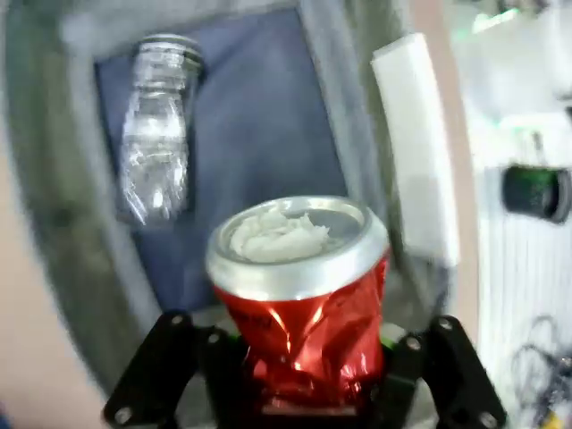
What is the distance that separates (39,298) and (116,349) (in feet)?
0.440

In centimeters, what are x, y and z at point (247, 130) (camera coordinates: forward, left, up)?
(22.6, 2.8, 6.3)

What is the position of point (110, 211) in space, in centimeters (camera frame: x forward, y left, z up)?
(21.0, 12.6, 0.6)

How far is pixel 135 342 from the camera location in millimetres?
205

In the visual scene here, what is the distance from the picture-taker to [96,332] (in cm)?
16.4

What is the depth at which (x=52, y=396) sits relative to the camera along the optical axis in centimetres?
24.9

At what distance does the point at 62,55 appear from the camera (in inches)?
6.85

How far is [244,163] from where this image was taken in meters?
0.230

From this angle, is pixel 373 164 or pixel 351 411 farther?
pixel 373 164

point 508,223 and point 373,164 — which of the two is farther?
point 508,223

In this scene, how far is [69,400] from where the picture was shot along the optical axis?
0.825ft

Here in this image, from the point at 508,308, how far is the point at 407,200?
0.440 m

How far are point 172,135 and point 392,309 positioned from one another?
0.192 metres

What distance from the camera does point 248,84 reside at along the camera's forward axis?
0.220 m

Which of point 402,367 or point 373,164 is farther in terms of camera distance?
point 373,164

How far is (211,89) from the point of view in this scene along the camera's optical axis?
0.711ft

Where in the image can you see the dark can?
(157, 152)

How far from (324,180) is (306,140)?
3.3 cm
